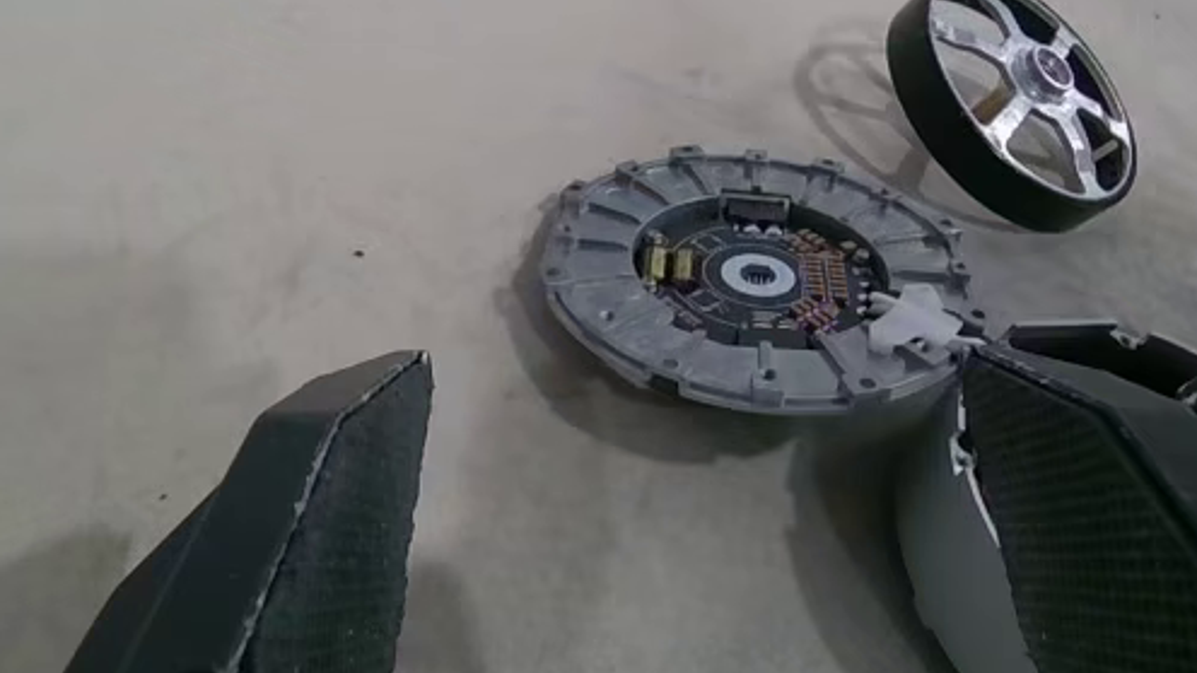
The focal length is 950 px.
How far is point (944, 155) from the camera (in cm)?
26.5
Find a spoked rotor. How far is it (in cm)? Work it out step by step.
Location: (1014, 102)
Edges: (910, 2), (1112, 203)
Span in the image = √((1112 − 910)² + (203 − 2)²) = 285 px
Actual span ≈ 8.2 cm
Depth = focal length × actual span / span in the image = 950 × 8.2 / 285 = 27.3 cm
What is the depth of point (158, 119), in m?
0.20
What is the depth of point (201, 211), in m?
0.18
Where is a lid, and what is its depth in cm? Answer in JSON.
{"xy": [758, 276], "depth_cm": 20.3}
